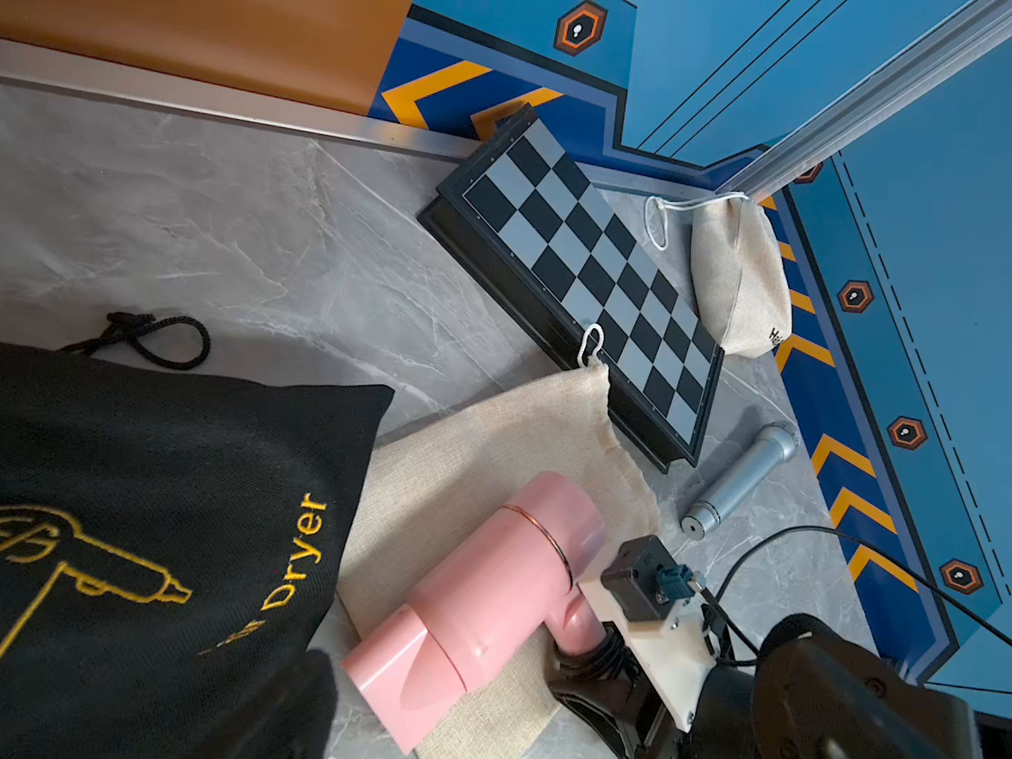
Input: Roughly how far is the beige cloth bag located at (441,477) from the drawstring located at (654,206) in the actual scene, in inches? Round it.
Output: roughly 17in
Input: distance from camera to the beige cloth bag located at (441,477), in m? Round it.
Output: roughly 0.32m
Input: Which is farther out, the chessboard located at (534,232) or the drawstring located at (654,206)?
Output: the drawstring
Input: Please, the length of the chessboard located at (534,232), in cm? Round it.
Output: roughly 31cm
